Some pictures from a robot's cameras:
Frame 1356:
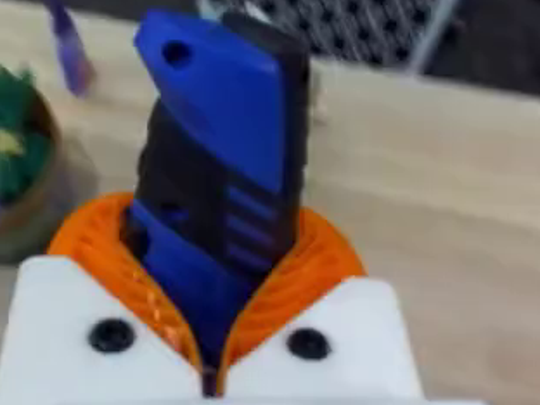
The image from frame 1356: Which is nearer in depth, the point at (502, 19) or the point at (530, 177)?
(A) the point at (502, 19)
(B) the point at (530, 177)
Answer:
(B)
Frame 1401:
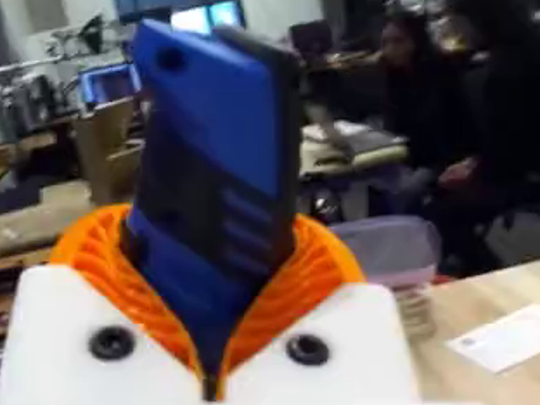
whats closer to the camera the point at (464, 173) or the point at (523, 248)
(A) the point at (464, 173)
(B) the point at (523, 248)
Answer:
(A)
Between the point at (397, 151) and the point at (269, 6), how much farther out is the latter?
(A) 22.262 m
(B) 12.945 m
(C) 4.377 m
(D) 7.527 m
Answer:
(C)
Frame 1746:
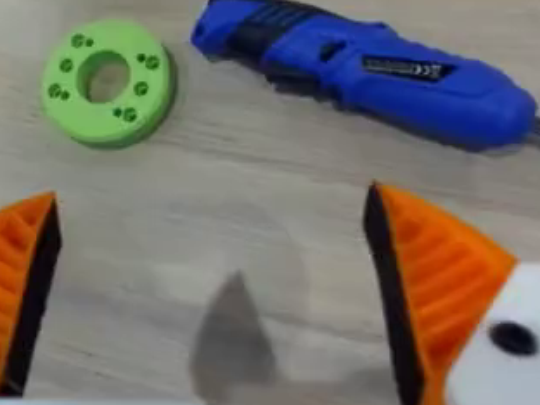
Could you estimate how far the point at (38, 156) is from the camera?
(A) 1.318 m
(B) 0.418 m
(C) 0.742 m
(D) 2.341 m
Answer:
(B)
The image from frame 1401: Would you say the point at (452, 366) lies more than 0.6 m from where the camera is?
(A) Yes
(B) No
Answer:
(A)
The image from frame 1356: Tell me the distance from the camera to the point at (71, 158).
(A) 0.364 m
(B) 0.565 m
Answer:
(B)
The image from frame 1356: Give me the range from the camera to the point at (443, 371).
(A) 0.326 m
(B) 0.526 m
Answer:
(B)
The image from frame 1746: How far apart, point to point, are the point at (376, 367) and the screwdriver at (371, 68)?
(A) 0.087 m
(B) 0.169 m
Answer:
(B)
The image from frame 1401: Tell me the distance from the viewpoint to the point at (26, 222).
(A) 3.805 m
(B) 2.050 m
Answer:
(B)
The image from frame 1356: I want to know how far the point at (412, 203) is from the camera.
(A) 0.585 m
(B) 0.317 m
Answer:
(A)
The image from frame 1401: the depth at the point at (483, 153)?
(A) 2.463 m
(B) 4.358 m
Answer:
(A)
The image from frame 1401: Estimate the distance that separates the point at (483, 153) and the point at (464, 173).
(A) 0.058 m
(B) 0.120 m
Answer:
(B)
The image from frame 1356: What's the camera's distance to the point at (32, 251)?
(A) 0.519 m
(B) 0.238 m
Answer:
(A)
